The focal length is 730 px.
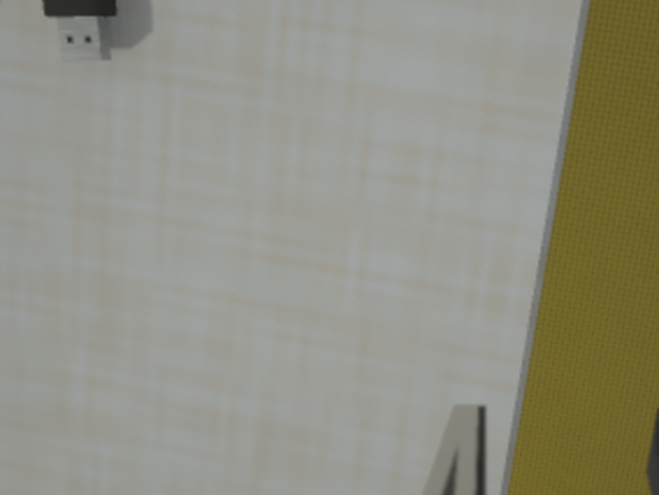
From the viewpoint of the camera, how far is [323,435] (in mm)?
233

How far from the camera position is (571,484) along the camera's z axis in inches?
46.88

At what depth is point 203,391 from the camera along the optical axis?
242mm

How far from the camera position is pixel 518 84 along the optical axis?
0.616 ft

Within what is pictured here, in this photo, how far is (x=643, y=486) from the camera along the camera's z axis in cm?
115.1

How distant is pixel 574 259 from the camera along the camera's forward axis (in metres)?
1.098

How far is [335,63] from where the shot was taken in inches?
7.99
